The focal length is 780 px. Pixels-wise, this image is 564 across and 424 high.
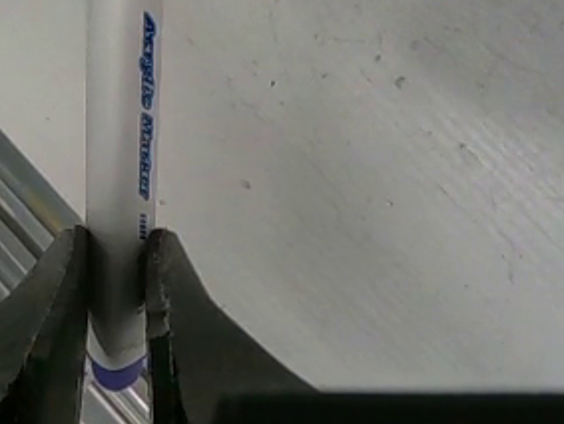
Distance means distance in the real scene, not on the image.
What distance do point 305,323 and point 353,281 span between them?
0.027m

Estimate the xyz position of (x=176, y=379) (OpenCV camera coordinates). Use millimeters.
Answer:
(-11, 17, 81)

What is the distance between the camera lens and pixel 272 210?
27.7cm

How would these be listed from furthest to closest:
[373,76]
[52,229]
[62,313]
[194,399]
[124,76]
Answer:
[52,229] > [373,76] > [124,76] > [62,313] > [194,399]

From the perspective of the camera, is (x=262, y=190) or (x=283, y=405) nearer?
(x=283, y=405)

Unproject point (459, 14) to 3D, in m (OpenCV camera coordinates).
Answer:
(0.050, -0.056, 0.230)

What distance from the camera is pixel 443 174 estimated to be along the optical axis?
0.816 ft

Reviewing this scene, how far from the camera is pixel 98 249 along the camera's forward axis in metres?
0.137

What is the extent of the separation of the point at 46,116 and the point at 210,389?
248 mm

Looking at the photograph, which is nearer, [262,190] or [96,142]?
[96,142]

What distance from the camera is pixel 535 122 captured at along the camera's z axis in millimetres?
233

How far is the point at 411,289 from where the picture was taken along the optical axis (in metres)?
0.266

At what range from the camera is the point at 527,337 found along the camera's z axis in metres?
0.257

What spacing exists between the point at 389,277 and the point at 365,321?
0.77 inches

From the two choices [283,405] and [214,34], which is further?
[214,34]

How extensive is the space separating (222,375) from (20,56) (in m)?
0.249

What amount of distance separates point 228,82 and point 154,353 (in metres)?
0.185

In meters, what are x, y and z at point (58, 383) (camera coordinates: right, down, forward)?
(-0.027, 0.021, 0.092)

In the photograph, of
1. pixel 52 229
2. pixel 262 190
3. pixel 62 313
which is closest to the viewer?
pixel 62 313

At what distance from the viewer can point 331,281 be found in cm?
27.7

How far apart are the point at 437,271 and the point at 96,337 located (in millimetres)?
143

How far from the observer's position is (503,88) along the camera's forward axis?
0.763ft

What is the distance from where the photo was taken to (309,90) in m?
0.256
